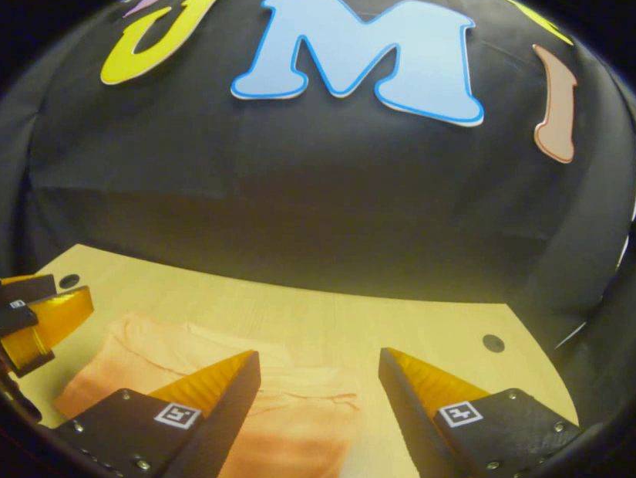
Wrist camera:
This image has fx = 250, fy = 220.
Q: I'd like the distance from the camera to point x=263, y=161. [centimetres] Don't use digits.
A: thirty-three centimetres
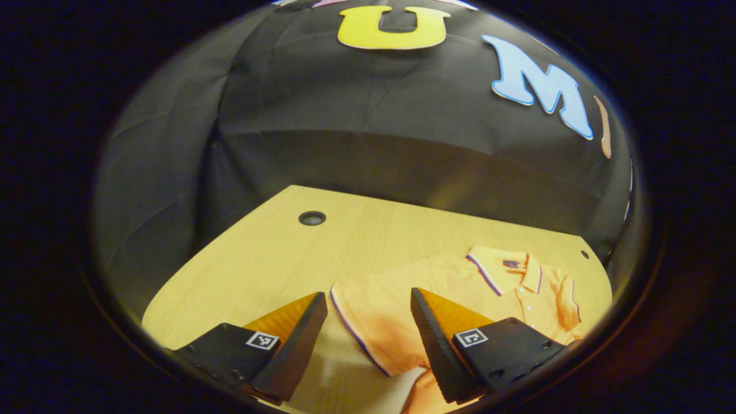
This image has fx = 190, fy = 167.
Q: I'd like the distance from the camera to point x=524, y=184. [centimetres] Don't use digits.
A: thirty-five centimetres
